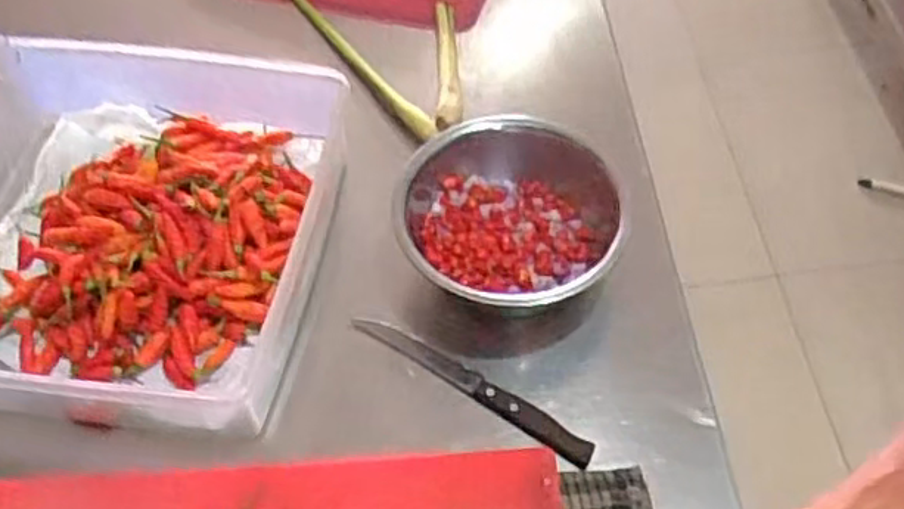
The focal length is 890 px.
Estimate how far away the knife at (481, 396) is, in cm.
62.4
